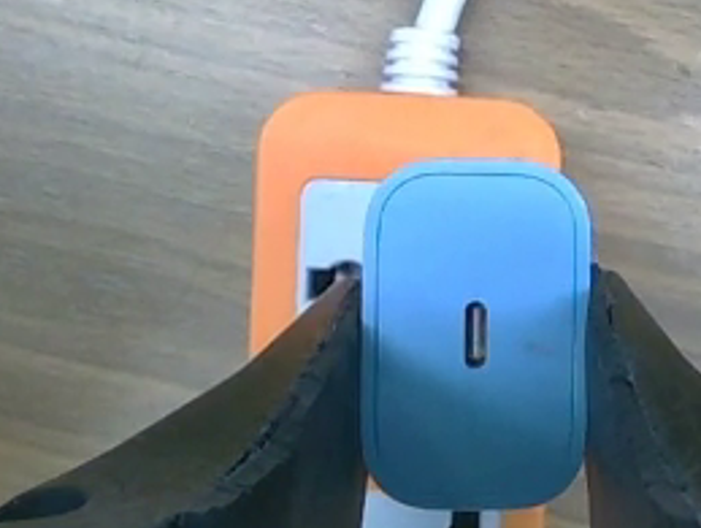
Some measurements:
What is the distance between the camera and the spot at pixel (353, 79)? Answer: about 20.0cm
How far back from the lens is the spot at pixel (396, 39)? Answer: about 18.5cm
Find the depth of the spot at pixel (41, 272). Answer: about 21.1cm
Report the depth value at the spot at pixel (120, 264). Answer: about 20.9cm
